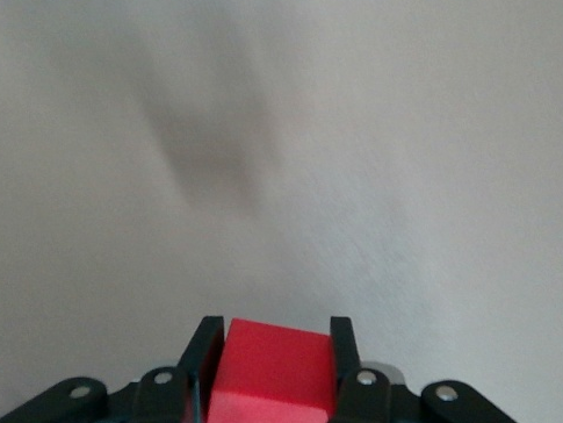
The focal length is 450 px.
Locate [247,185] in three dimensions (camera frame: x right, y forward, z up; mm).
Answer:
(-17, 236, 14)

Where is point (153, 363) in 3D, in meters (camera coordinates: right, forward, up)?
(-0.076, 0.278, -0.091)

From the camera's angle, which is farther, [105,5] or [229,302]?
[229,302]

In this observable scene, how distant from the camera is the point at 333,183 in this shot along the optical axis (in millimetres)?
235

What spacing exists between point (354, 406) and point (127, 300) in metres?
0.19

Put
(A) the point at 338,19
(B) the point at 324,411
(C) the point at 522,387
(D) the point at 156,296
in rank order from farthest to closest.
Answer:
(C) the point at 522,387, (D) the point at 156,296, (A) the point at 338,19, (B) the point at 324,411

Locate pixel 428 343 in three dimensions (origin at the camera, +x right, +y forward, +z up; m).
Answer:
(0.089, 0.271, -0.080)

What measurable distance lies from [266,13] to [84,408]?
17.3 centimetres

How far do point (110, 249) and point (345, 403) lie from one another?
7.21 inches

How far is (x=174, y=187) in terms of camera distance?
237 millimetres

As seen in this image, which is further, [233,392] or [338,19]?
[338,19]

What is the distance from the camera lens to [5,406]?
290mm

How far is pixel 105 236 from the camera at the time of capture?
0.25 metres

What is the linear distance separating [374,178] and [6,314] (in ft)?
0.73

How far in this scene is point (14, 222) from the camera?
0.806 ft

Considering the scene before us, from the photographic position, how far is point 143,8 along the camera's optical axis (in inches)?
8.10

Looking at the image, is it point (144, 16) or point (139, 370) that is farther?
point (139, 370)

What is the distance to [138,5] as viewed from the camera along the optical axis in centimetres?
20.5

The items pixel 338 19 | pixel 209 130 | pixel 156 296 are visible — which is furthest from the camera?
pixel 156 296

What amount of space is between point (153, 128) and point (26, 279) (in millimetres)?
116

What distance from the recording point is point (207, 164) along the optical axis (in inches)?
9.14

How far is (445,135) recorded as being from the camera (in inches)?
8.82

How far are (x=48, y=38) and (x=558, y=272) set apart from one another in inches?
11.65
